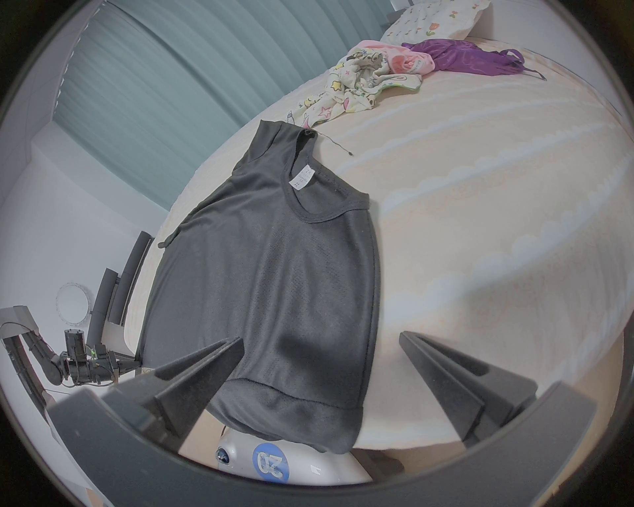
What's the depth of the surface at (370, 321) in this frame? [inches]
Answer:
Approx. 3.6in
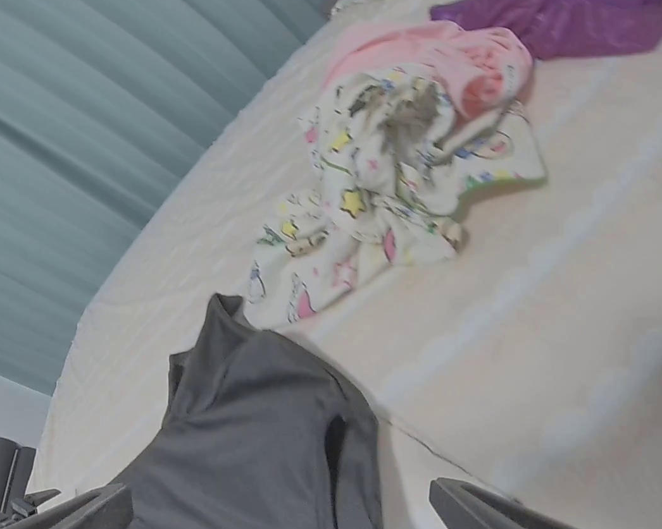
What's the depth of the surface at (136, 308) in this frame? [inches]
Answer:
Approx. 25.5in
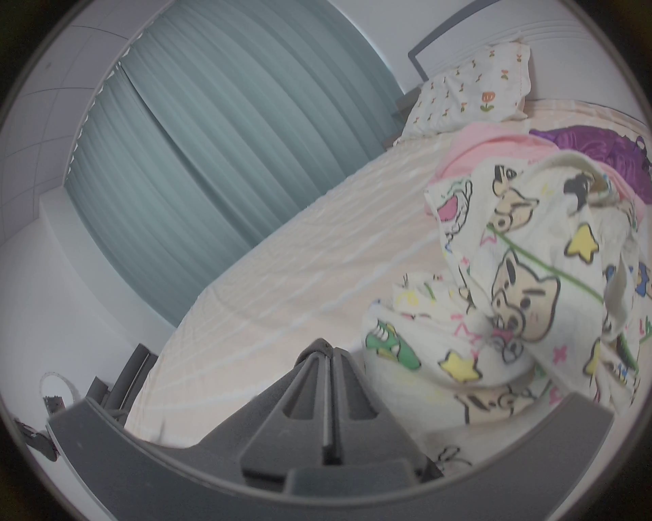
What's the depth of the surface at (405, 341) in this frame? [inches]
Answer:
Approx. 3.9in
